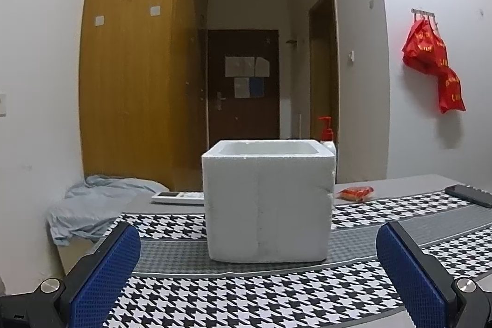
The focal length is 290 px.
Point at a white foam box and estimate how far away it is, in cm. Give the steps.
Position in the image: (267, 191)
Endpoints: (204, 202), (332, 200)
Size in the image = √((332 - 204)² + (202 - 200)²) = 128 px
Physical size ≈ 17.4 cm
Distance = focal length · physical size / size in the image = 290 · 17.4 / 128 = 39.4 cm
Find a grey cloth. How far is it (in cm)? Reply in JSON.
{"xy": [88, 208], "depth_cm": 117.7}
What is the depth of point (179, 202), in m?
0.643
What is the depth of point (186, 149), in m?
2.158
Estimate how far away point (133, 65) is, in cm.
149.1
